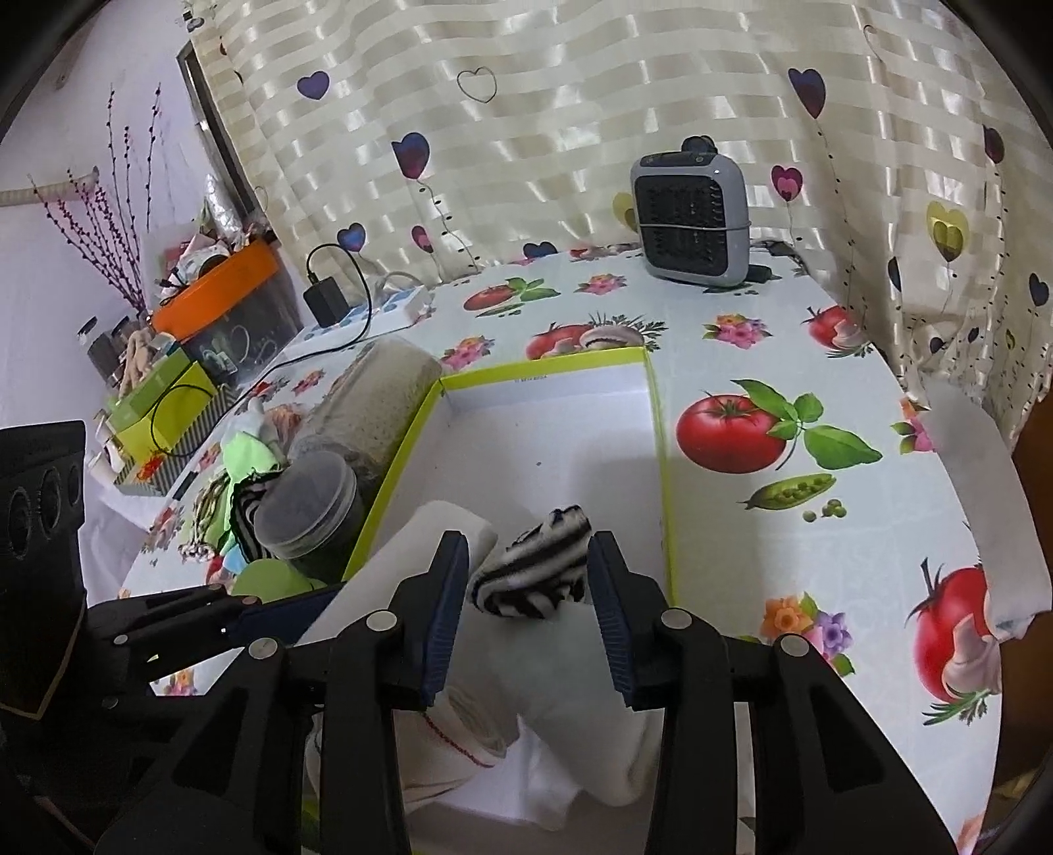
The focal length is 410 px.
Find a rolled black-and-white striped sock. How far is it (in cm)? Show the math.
Position in the image: (534, 571)
Edge pixels: (515, 541), (560, 602)
Span in the image = sqrt((560 - 515)**2 + (602 - 541)**2) = 76 px
Real span ~ 2.7 cm
Depth = focal length * real span / span in the image = 410 * 2.7 / 76 = 14.6 cm
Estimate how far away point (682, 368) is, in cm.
27.3
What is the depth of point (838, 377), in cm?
21.6
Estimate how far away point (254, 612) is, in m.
0.117
